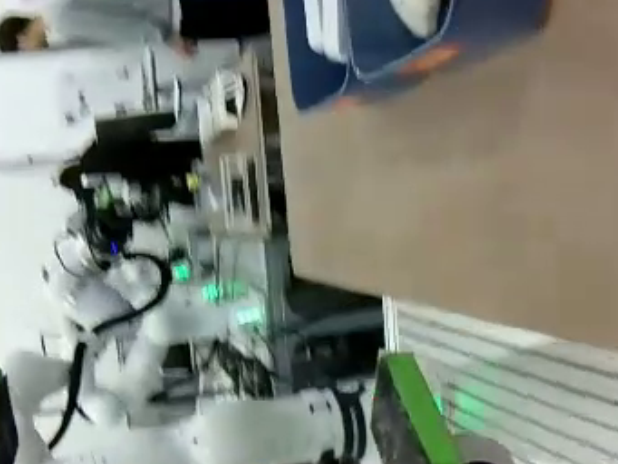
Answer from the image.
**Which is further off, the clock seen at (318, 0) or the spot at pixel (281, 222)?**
the spot at pixel (281, 222)

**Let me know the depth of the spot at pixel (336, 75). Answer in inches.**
roughly 32.1 in

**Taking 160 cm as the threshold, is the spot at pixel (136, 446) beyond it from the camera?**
no

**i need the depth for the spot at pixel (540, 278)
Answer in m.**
roughly 0.532 m

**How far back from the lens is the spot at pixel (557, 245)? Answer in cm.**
roughly 50.8 cm

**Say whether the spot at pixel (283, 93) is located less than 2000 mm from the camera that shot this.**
yes

